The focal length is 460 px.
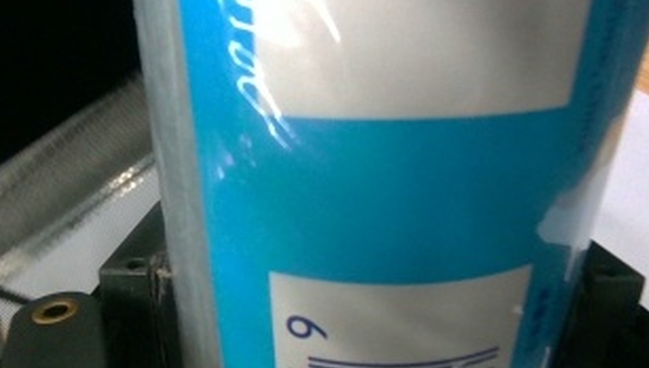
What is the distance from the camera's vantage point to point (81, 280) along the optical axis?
38.3cm

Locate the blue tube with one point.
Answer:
[402,210]

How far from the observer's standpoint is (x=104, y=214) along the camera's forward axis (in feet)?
1.361

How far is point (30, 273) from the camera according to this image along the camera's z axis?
40.0 centimetres

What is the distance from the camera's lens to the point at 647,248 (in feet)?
0.998
